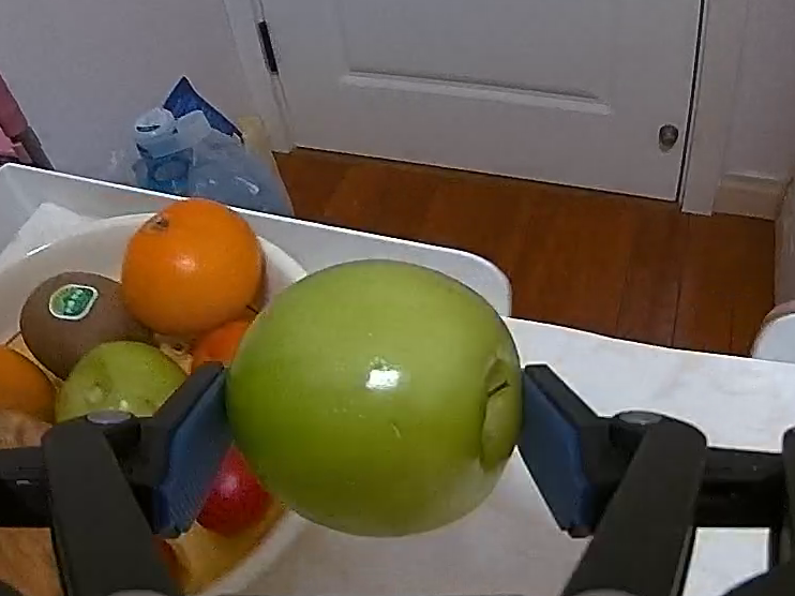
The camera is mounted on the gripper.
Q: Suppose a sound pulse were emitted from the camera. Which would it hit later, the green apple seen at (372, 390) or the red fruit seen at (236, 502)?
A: The red fruit.
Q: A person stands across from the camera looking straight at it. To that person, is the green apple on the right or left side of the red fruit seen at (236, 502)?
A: Left.
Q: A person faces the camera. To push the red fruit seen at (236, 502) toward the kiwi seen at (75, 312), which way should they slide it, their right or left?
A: Right.
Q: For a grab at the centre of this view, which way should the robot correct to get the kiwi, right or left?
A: Left.
